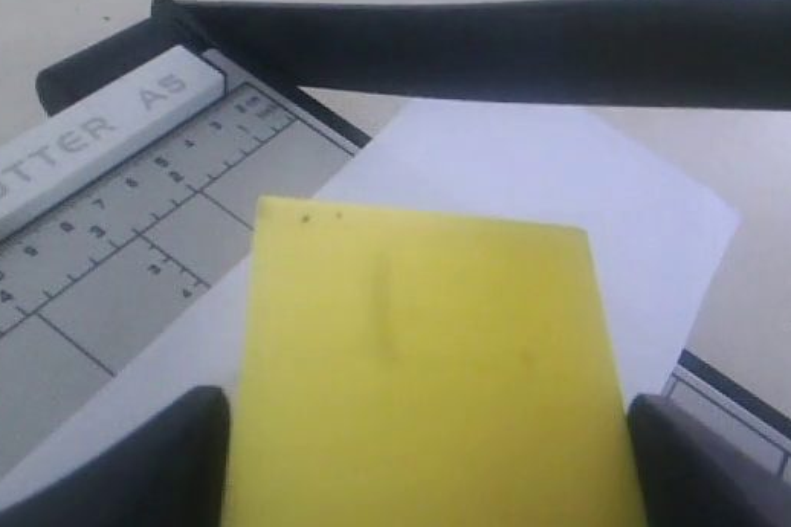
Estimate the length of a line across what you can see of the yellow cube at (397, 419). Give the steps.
Actual size ≈ 5.8 cm
Edges: (235, 419), (623, 419)
Apparent size = 623 - 235 = 388 px
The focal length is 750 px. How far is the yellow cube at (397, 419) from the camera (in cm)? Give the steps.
Depth = focal length * actual size / apparent size = 750 * 5.8 / 388 = 11.2 cm
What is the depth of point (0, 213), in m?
0.177
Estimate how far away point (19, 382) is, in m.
0.164
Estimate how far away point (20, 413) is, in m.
0.161
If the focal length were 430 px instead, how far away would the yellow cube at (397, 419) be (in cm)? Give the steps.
Depth = focal length * actual size / apparent size = 430 * 5.8 / 388 = 6.4 cm
